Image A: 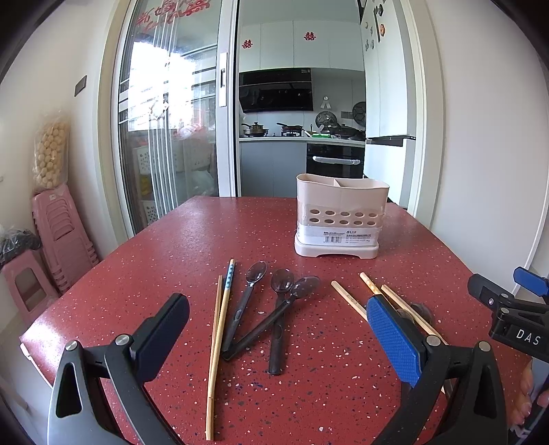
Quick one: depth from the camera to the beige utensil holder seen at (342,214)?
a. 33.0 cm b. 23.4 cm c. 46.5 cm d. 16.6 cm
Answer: a
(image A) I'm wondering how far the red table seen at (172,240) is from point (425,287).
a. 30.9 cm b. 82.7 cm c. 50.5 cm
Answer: c
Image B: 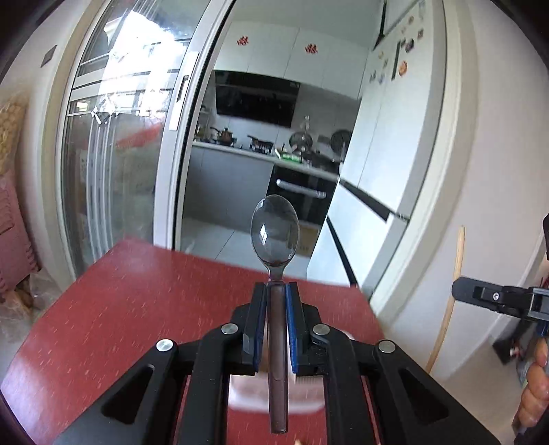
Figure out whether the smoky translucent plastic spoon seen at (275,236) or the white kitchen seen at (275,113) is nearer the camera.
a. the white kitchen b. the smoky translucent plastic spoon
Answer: b
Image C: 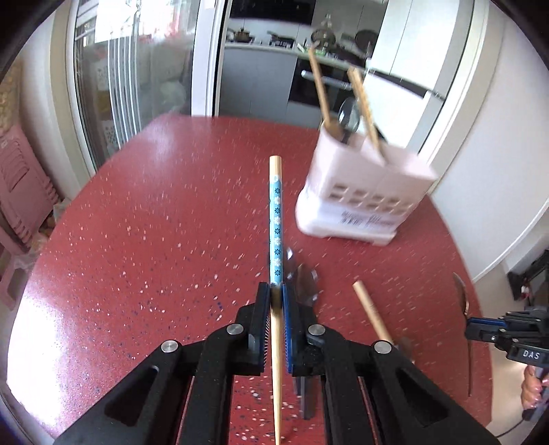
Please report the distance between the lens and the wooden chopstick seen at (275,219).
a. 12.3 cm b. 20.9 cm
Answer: a
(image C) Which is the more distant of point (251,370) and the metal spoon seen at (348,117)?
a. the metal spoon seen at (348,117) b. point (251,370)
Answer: a
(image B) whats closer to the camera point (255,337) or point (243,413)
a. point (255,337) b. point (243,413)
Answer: a
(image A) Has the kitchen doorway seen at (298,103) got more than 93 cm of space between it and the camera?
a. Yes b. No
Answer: a
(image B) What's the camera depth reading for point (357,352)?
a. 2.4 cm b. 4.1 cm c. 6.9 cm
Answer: c
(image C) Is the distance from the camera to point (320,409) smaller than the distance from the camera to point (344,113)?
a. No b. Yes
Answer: b
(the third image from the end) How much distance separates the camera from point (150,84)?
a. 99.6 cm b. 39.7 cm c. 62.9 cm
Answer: c
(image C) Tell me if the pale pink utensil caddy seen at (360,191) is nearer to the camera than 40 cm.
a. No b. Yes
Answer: b
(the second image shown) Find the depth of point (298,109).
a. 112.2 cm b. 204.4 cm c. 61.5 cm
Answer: b
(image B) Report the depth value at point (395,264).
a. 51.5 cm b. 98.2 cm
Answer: a
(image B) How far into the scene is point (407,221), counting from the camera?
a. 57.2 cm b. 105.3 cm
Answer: a
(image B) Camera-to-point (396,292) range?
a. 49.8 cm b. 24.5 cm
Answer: a
